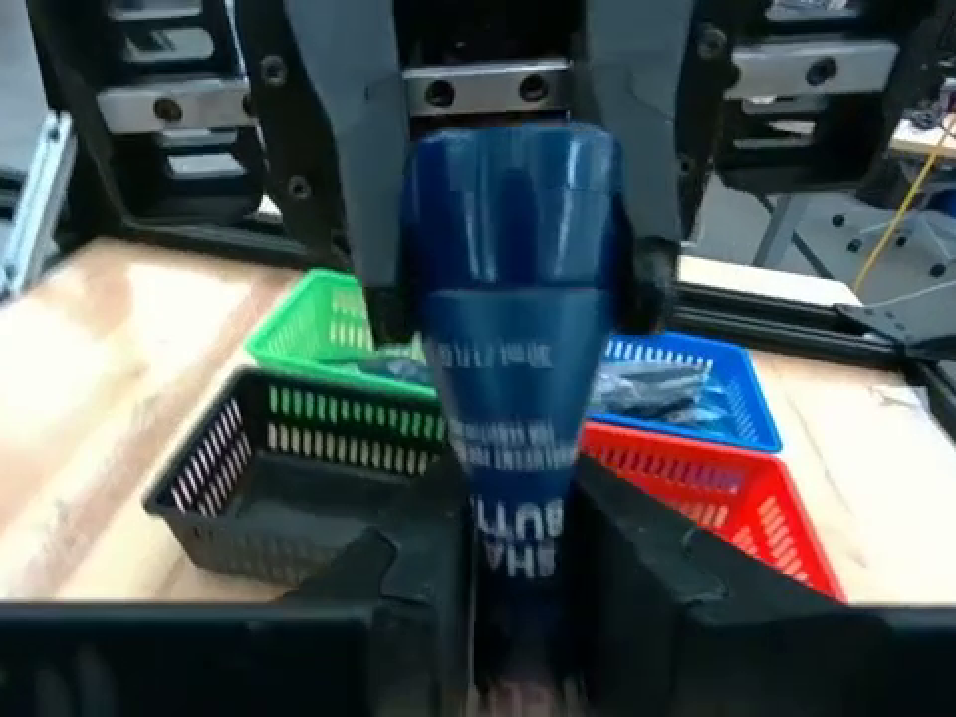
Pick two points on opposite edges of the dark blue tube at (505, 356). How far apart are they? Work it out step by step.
True size ≈ 7.1 cm
Opposite edges: (493, 675), (514, 127)
Apparent size = √((514 − 493)² + (675 − 127)²) = 548 px
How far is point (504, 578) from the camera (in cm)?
8.5
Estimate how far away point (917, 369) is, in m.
0.527
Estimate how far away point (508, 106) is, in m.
0.116
